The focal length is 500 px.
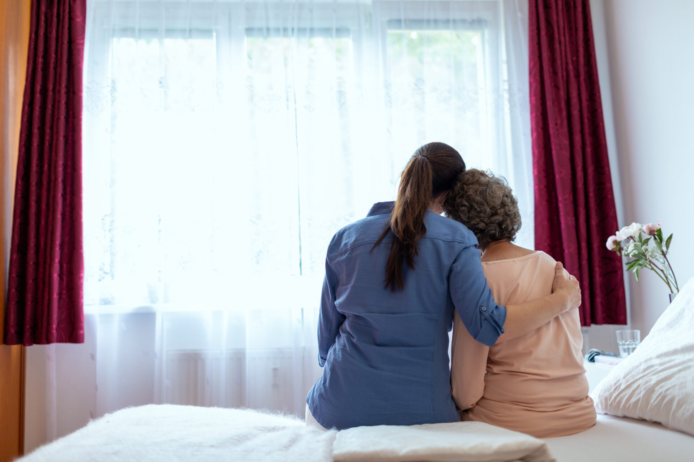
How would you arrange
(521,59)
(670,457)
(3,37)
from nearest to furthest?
(670,457) → (3,37) → (521,59)

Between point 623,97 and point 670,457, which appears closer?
point 670,457

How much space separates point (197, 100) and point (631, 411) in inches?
92.4

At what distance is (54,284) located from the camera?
2.42m

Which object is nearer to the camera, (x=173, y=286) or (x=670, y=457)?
(x=670, y=457)

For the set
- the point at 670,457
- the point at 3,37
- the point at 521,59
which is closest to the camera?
the point at 670,457

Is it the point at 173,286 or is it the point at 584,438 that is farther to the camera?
the point at 173,286

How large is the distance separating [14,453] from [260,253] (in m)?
1.50

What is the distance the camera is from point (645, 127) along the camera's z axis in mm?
2506

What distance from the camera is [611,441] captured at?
116cm

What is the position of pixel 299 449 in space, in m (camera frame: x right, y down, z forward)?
(-0.09, 0.41, 0.93)

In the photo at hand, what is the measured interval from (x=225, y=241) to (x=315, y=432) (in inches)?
64.7

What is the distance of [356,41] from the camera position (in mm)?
2717

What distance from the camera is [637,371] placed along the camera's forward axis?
134 centimetres

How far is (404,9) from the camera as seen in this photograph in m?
2.75

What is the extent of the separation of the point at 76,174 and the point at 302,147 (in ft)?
3.74

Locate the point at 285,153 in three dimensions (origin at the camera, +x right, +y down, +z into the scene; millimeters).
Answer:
(-322, -410, 2623)

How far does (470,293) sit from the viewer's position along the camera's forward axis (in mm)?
1147

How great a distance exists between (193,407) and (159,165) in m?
1.58

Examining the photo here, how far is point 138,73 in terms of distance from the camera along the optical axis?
264 cm

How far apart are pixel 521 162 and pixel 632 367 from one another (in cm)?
157

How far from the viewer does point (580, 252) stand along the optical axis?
2607 millimetres

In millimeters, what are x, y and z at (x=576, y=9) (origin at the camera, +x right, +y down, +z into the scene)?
(1268, -1228, 2756)
